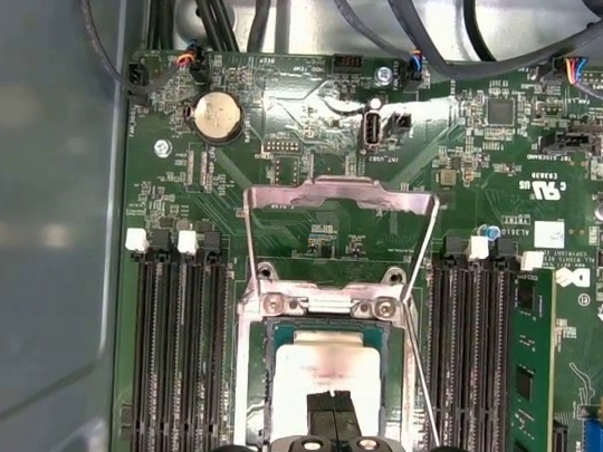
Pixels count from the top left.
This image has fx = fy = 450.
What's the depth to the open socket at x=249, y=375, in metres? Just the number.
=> 0.19
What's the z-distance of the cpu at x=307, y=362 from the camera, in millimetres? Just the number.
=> 179
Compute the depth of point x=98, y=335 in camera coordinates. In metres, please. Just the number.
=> 0.18
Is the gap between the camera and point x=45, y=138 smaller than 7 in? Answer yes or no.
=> Yes.
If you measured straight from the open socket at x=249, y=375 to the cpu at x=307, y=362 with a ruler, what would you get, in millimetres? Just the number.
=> 27
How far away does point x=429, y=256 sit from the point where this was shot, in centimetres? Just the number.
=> 19
